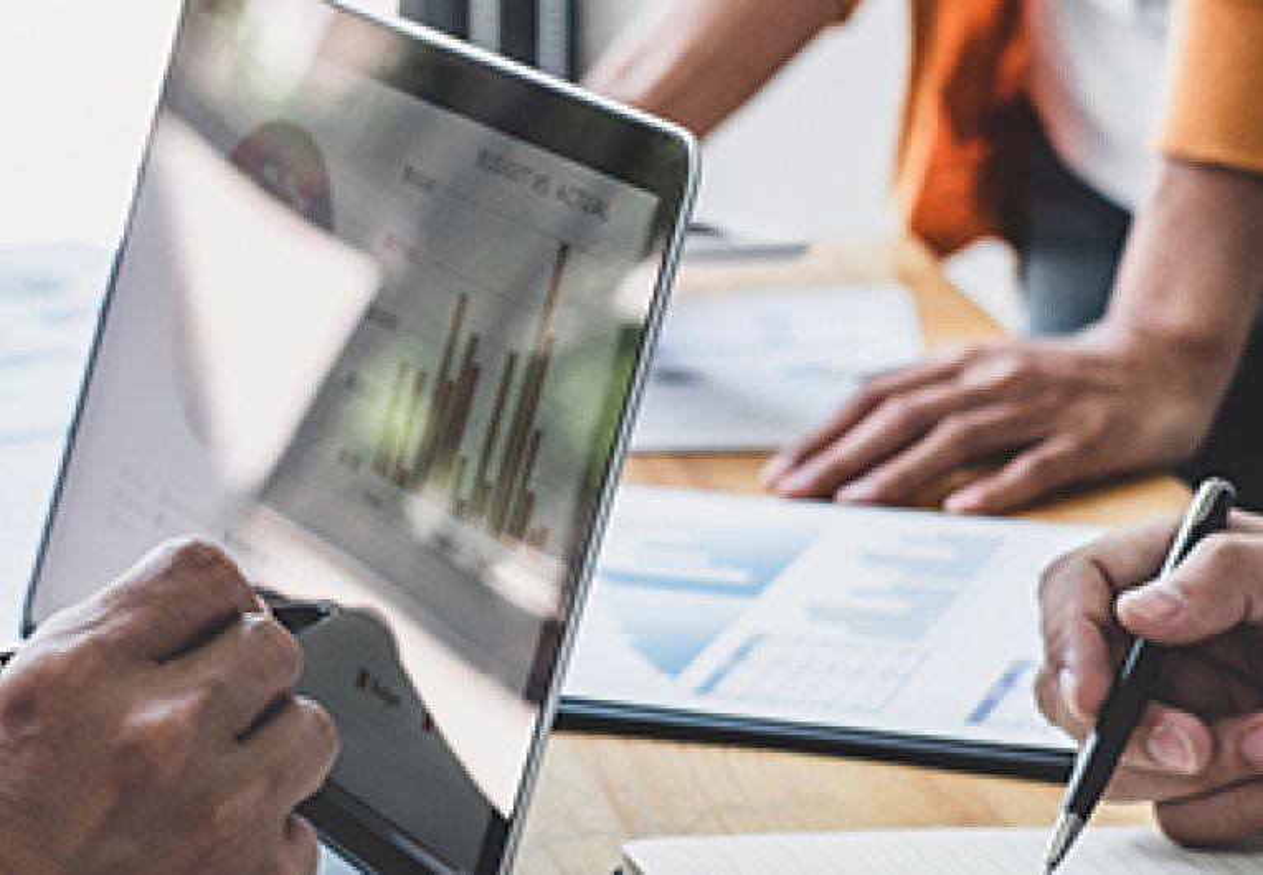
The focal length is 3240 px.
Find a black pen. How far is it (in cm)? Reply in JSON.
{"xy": [1130, 684], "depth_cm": 113.9}
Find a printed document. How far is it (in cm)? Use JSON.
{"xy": [823, 616], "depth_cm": 129.0}
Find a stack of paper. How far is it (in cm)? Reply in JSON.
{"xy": [768, 365], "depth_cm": 156.6}
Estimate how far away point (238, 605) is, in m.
1.023
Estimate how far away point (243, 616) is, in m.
1.023
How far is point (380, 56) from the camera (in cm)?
112.6
